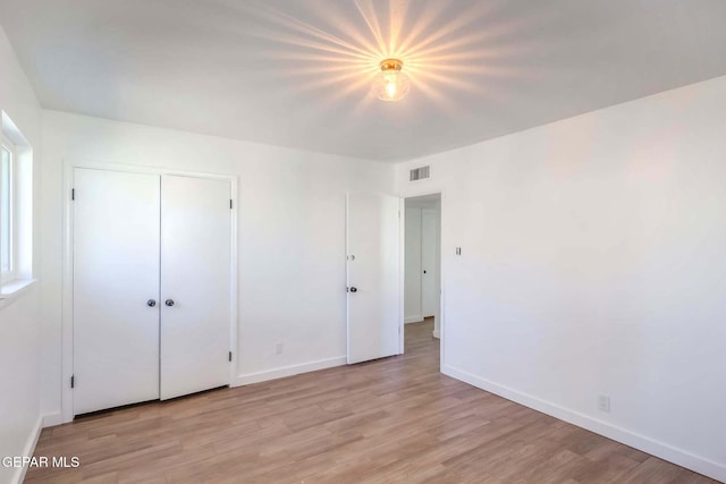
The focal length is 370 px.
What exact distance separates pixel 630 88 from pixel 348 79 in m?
1.94

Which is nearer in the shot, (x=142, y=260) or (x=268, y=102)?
(x=268, y=102)

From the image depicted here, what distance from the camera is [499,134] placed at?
11.8ft

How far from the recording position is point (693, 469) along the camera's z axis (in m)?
2.43

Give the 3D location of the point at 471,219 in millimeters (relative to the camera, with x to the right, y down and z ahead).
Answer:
(1165, -244, 3973)

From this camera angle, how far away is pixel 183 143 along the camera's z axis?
3570mm

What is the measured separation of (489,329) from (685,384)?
157 cm

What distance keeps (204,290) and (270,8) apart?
2.78 metres

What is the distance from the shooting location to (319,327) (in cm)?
438

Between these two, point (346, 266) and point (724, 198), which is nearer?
point (724, 198)

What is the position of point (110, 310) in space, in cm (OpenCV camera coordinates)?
(-221, 60, 323)

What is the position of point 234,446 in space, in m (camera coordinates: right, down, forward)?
(-0.95, 1.50, 2.71)

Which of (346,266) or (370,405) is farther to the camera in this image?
(346,266)

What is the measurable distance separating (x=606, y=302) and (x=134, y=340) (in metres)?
4.01

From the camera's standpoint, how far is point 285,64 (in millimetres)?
2174

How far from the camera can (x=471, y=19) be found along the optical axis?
5.74 ft

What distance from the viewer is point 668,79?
2402 millimetres

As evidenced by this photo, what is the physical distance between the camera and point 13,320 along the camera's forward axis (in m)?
2.13

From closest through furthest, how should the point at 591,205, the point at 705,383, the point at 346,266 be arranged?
the point at 705,383
the point at 591,205
the point at 346,266

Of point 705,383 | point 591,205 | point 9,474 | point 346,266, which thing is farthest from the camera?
point 346,266

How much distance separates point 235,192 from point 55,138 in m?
1.48

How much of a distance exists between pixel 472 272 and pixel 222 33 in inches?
124

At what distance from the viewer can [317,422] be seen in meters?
3.08
